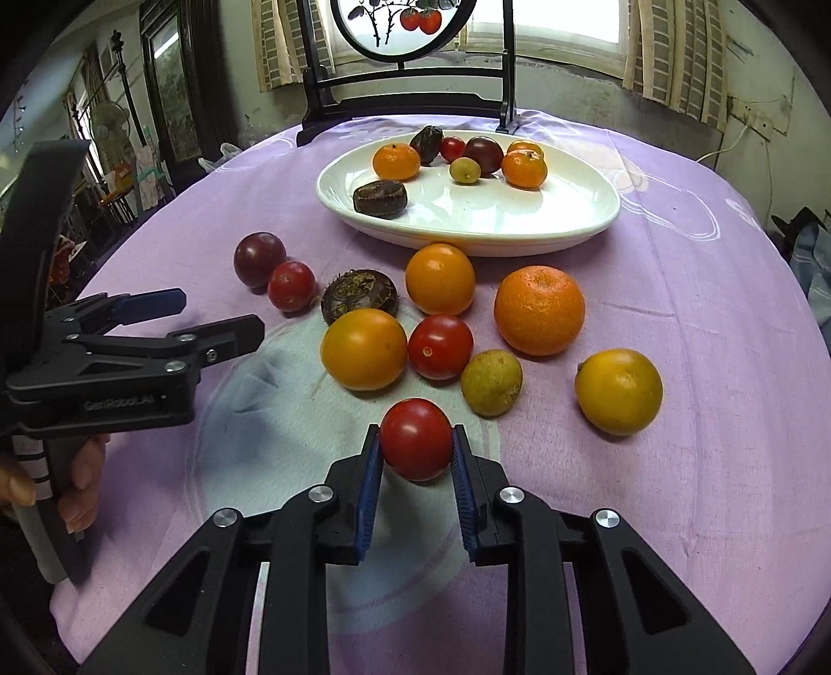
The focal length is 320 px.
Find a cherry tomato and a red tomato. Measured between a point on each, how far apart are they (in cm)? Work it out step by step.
Cherry tomato: at (414, 434), depth ~ 10.5 cm
Red tomato: at (440, 348), depth ~ 13.5 cm
Offset in the image plane ~ 3.1 cm
Depth offset = 13.5 - 10.5 = 3.0 cm
Distance = sqrt(offset in the image plane**2 + depth offset**2) = sqrt(3.1**2 + 3.0**2) = 4.3 cm
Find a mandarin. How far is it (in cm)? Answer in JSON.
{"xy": [538, 306], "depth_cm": 13.5}
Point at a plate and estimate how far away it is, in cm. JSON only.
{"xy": [492, 219], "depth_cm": 22.3}
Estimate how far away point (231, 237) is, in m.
0.26
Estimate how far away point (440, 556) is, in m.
0.10
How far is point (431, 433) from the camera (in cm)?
10.6
